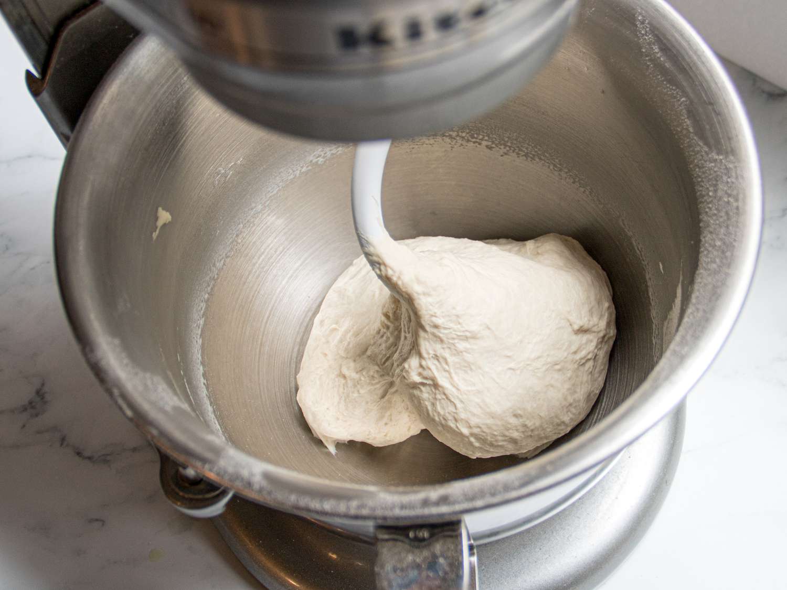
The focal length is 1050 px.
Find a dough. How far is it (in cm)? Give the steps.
Location: (460, 344)
Edges: (300, 373), (614, 319)
Apparent size = sqrt((614 - 300)**2 + (373 - 319)**2) = 319 px
Real size ~ 13.0 cm
Depth = focal length * real size / apparent size = 1050 * 13.0 / 319 = 42.8 cm
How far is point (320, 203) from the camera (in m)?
0.473
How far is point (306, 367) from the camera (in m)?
0.463
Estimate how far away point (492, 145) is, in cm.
45.8
